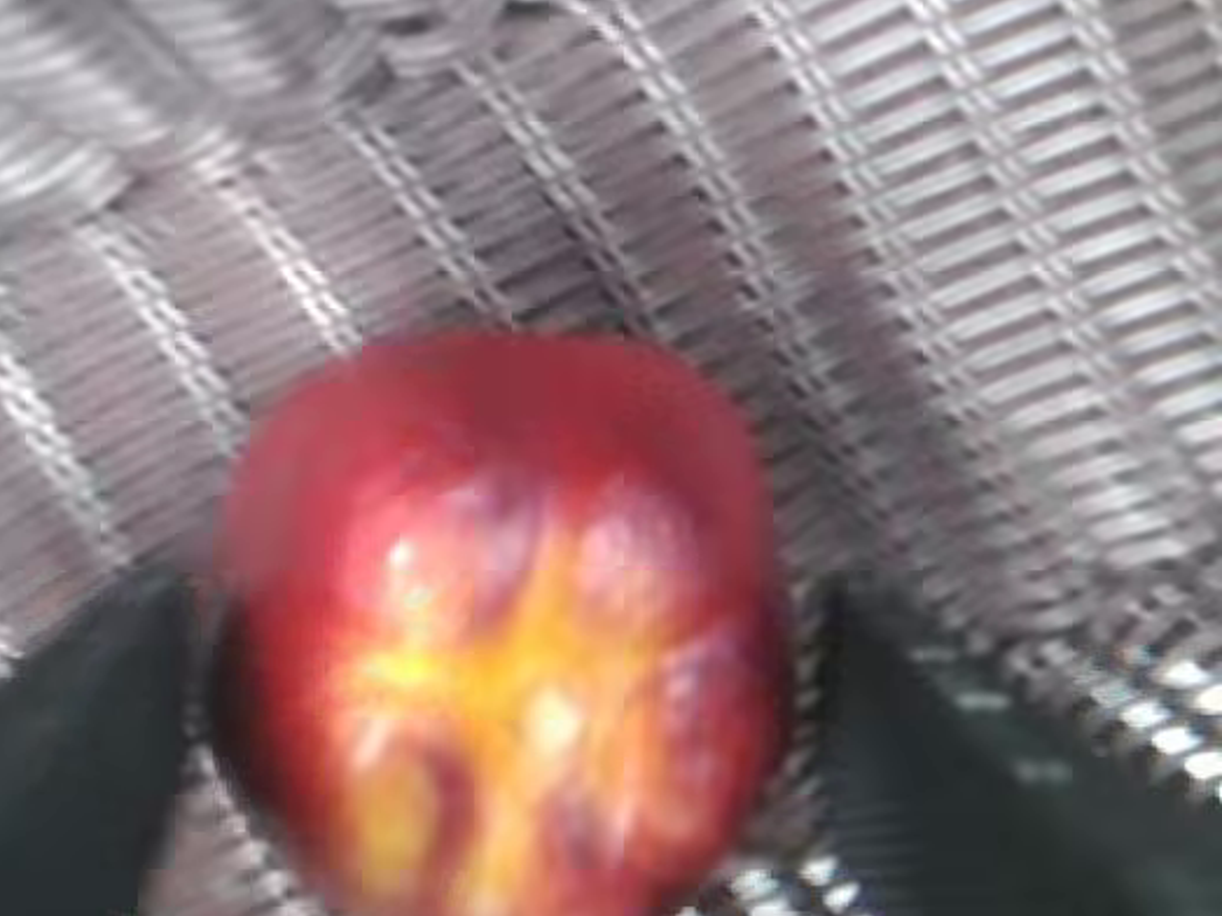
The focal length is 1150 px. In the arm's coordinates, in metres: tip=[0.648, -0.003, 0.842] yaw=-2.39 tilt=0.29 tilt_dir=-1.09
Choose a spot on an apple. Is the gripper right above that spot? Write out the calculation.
Apple: pixel (505, 639)
Where the gripper would land: (500, 684)
Offset right in the picture ≈ -0.002 m
Offset up in the picture ≈ 0.014 m
Picture right, in the arm's axes = (cos(yaw), sin(yaw)) = (cos(-2.39), sin(-2.39)) = (-0.731, -0.683)
Picture up, in the arm's axes = (-sin(yaw), cos(yaw)) = (0.683, -0.731)
Move = offset right × picture right + offset up × picture up = -0.002 × (-0.731, -0.683) + 0.014 × (0.683, -0.731) = (0.011, -0.009) m
Goal = tip + move = (0.648, -0.003) + (0.011, -0.009) = (0.659, -0.012) m
Distance to move = √(0.011² + (-0.009)²) = 0.014 m
Lined up (within 0.02 m)? 0.014 < 0.02, so yes
